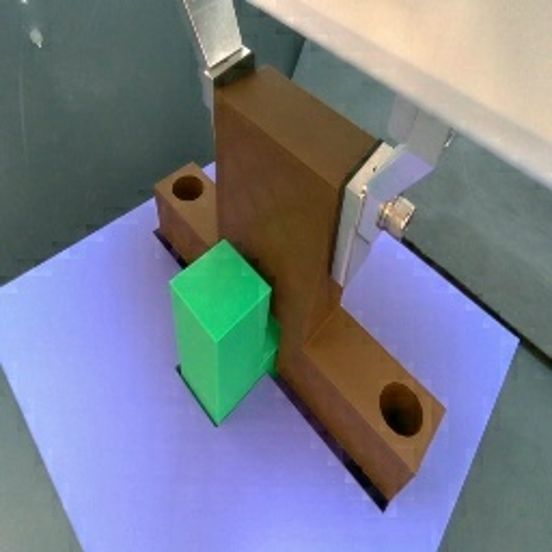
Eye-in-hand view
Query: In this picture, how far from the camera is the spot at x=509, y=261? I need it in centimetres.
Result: Close to 28.5 cm.
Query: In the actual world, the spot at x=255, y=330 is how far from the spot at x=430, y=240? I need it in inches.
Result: It's about 9.2 in.
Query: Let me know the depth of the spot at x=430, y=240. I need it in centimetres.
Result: I'd say 31.6 cm.
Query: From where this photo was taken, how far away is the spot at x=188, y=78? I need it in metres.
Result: The depth is 0.316 m.
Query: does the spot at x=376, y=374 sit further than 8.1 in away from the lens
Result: no
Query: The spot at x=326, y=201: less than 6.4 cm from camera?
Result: no
